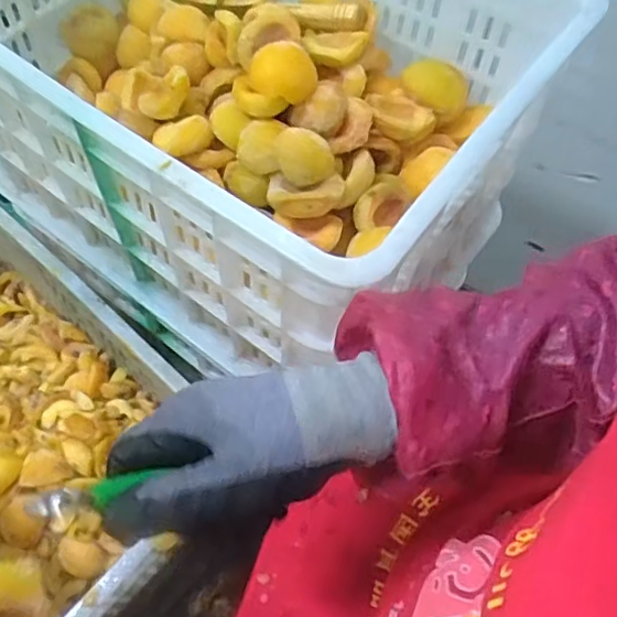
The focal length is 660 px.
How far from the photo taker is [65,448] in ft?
2.428

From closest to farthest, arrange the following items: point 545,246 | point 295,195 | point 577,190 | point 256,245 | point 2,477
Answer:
point 256,245 → point 295,195 → point 2,477 → point 577,190 → point 545,246

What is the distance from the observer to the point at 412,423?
32.2cm

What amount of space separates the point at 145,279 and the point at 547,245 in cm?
68.0

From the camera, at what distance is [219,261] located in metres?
0.519

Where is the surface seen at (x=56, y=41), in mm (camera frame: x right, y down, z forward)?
(-288, -306, 722)

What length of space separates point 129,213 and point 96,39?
30.7 centimetres

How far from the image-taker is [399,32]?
27.01 inches

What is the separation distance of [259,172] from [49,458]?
40.7 cm

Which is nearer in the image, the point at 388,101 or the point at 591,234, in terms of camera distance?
the point at 388,101

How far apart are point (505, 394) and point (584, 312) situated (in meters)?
0.069

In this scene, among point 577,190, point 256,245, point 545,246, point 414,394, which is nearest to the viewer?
point 414,394

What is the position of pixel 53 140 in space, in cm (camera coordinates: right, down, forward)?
(-23.0, -15.1, 57.2)

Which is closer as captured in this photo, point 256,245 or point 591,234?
point 256,245

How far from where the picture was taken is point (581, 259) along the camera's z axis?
15.04 inches

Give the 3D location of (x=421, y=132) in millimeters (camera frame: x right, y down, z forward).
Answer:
(105, -165, 626)

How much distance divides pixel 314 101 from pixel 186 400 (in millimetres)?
351

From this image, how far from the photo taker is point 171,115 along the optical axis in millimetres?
621

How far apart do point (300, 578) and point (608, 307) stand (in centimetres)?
38.6

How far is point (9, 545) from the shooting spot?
718mm

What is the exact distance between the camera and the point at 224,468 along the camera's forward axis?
0.314 metres

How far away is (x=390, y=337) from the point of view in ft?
1.068
